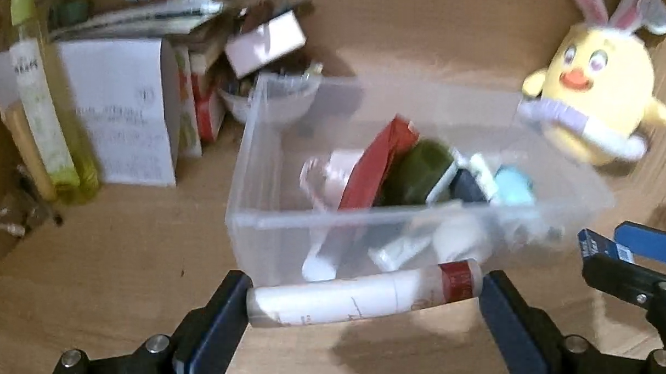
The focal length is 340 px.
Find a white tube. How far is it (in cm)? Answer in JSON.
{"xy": [374, 295], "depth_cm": 10.9}
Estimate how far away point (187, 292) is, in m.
0.196
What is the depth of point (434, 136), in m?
0.333
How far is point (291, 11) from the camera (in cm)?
27.9
